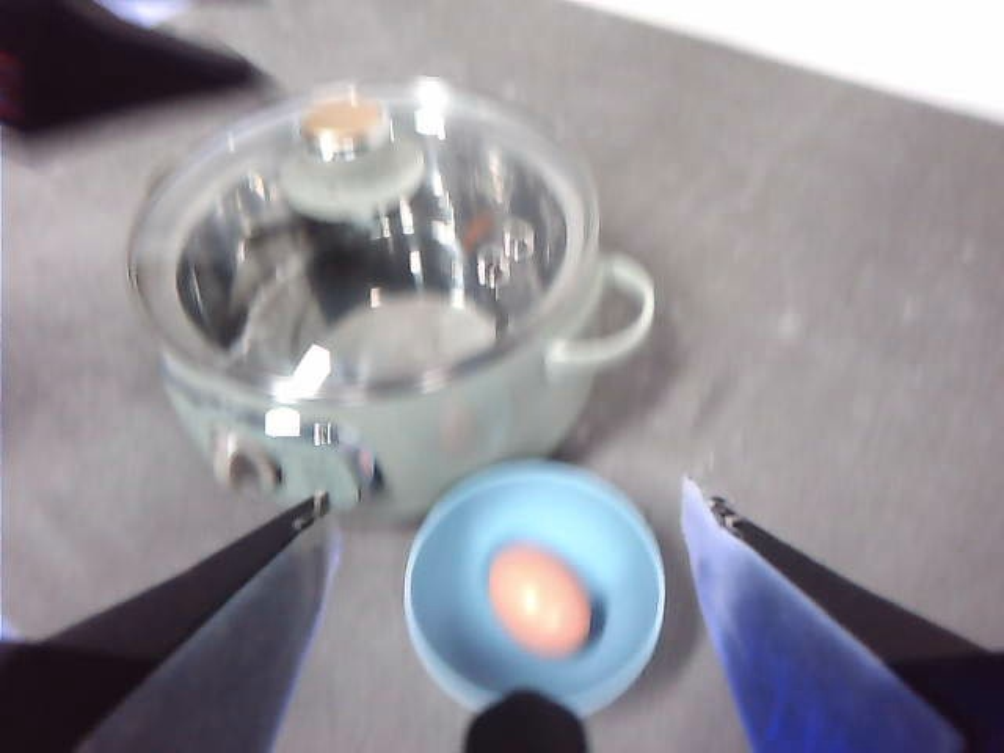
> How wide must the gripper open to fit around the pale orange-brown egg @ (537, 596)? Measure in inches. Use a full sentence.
The width of the pale orange-brown egg @ (537, 596) is 2.3in.
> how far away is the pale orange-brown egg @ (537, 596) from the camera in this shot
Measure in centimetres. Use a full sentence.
The range from the camera to the pale orange-brown egg @ (537, 596) is 34.3cm.
